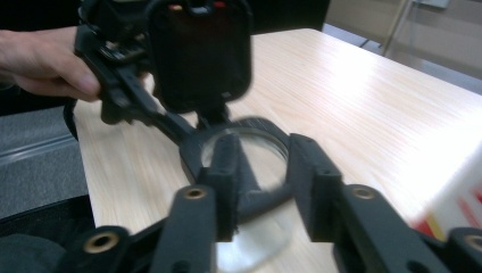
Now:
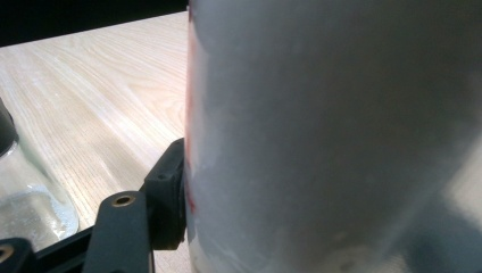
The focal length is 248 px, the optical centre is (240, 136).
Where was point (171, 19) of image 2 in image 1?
[282, 40]
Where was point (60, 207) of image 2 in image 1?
hidden
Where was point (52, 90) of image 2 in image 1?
hidden
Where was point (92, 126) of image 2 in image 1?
hidden
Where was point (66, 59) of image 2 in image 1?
hidden
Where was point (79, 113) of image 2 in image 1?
hidden
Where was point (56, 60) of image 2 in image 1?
hidden
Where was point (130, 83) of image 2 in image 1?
[273, 105]
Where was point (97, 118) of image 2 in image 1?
hidden
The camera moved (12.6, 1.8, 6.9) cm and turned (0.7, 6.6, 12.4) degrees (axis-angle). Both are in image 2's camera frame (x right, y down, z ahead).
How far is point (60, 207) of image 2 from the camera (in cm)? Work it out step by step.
Same point in image 1: hidden, so can't triangulate
Estimated depth ≈ 15.4 cm
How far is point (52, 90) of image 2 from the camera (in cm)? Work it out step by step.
Same point in image 1: hidden, so can't triangulate
Estimated depth ≈ 28.4 cm
